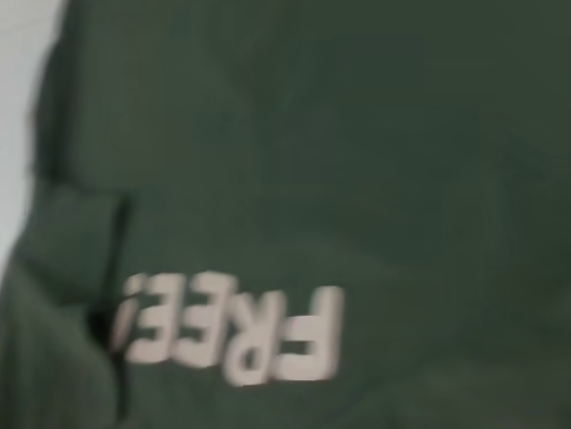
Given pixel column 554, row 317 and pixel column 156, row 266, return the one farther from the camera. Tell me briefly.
Pixel column 156, row 266, by depth.
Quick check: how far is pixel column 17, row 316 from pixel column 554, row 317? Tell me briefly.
383 millimeters or so.
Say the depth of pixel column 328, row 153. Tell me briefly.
369 millimeters from the camera.
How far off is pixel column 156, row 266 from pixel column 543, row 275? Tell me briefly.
It comes to 245 millimeters.
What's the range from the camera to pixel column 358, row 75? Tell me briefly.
Pixel column 358, row 75 sits about 371 millimeters away.
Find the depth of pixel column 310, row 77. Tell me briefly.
I'd say 394 millimeters.
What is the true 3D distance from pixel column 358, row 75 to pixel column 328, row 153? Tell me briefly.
I get 45 millimeters.
